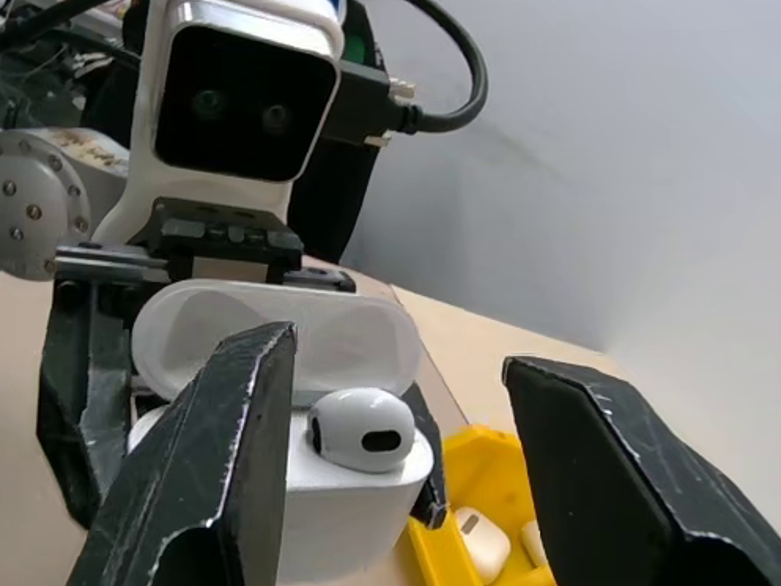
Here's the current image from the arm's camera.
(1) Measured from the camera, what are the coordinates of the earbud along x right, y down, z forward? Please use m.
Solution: [0.001, 0.017, 0.108]
